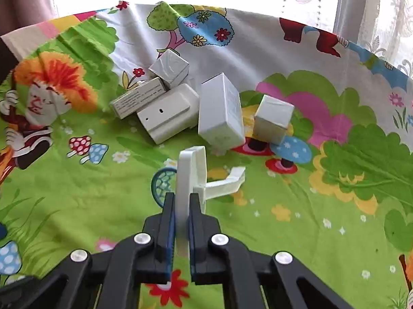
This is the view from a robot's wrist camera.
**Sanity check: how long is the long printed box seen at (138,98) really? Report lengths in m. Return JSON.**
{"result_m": 0.076}

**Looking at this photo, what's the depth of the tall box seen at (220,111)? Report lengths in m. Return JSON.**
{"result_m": 0.223}

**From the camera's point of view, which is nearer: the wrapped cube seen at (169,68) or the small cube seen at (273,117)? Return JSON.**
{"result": "small cube"}

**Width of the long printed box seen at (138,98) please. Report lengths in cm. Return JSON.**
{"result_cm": 2.8}

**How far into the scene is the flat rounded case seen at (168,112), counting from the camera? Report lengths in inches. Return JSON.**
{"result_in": 10.1}

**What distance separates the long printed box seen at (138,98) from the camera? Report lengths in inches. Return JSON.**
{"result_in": 10.3}

